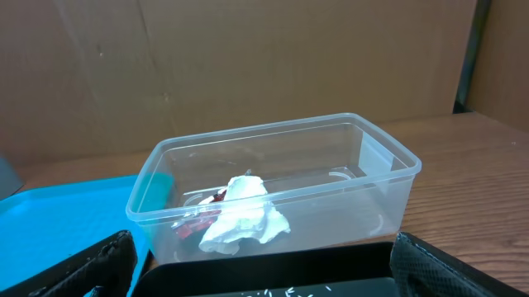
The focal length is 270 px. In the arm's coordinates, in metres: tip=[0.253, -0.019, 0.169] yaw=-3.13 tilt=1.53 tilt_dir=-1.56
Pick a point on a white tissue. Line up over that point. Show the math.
White tissue: pixel (252, 221)
Going straight down, the gripper lands: below the image
Error right in the image ≈ -0.023 m
Error up in the image ≈ 0.151 m
Image right, in the arm's axes = (cos(yaw), sin(yaw)) = (cos(-3.13), sin(-3.13)) = (-1.000, -0.012)
Image up, in the arm's axes = (-sin(yaw), cos(yaw)) = (0.012, -1.000)
Move = error right * image right + error up * image up = -0.023 * (-1.000, -0.012) + 0.151 * (0.012, -1.000) = (0.025, -0.151) m
New position = tip + move = (0.253, -0.019) + (0.025, -0.151) = (0.278, -0.170) m
Distance to move = sqrt(0.025^2 + (-0.151)^2) = 0.153 m
Lined up already (within 0.02 m)? 0.153 >= 0.02, so no
